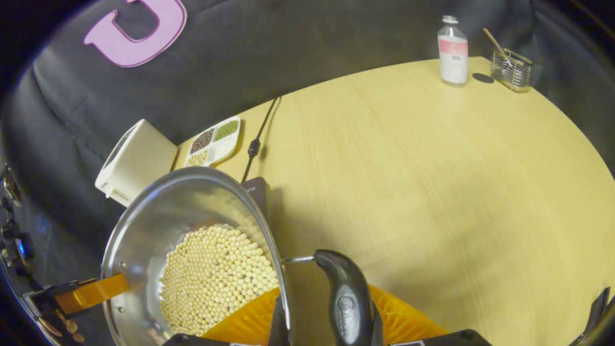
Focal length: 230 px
the small bottle at (x=451, y=51) depth estimate: 303 mm.
point (x=262, y=322) depth (from camera): 84 mm.
the pot at (x=167, y=213) depth value: 222 mm.
